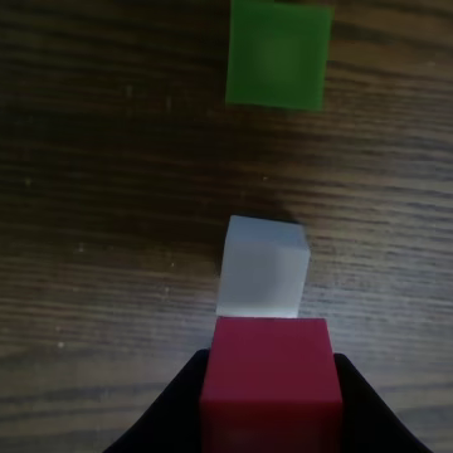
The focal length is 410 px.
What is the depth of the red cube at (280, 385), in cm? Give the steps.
True size ≈ 2.5 cm
Opposite edges: (204, 385), (339, 385)
Size in the image = 339 − 204 = 135 px
Distance = focal length × true size ÷ size in the image = 410 × 2.5 ÷ 135 = 7.6 cm
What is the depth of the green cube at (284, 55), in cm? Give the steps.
True size ≈ 2.5 cm
Opposite edges: (230, 50), (326, 59)
Size in the image = √((326 − 230)² + (59 − 50)²) = 96 px
Distance = focal length × true size ÷ size in the image = 410 × 2.5 ÷ 96 = 10.7 cm
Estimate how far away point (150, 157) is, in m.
0.14
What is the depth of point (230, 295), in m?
0.13
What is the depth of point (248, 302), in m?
0.13
